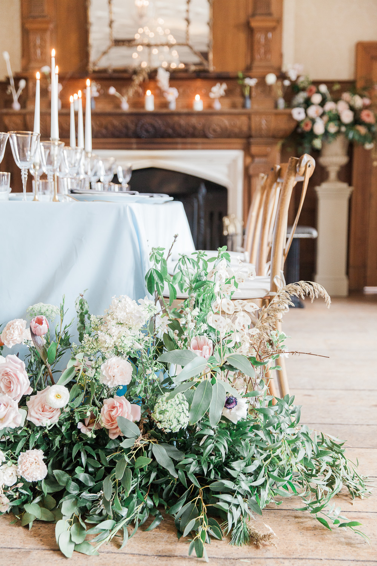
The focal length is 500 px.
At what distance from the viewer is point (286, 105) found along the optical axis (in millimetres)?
4008

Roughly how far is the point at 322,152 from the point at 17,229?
10.9ft

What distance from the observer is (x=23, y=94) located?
157 inches

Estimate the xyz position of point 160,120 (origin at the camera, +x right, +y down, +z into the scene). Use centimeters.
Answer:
(-21, -124, 380)

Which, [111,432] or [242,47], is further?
[242,47]

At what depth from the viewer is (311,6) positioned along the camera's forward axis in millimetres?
3990

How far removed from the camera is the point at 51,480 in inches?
42.6

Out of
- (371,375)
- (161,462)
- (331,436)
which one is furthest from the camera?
(371,375)

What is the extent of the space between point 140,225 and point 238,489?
0.62 metres

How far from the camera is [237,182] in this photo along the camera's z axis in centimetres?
395

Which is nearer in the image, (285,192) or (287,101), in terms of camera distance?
(285,192)

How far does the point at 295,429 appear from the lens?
46.2 inches

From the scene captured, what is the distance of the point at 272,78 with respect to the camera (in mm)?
3766

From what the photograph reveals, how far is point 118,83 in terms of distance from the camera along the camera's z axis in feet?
12.9

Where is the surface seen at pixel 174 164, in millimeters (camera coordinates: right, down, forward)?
(-110, -942, 3975)

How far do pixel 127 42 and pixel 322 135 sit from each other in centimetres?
166

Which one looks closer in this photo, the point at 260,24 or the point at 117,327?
the point at 117,327

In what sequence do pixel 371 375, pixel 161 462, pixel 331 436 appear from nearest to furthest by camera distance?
pixel 161 462 < pixel 331 436 < pixel 371 375

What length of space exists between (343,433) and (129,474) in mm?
792

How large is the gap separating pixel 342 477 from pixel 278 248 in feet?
2.18

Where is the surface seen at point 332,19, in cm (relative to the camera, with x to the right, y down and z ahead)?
(116, -211, 399)

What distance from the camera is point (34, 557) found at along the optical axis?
951 millimetres

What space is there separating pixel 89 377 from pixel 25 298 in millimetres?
273
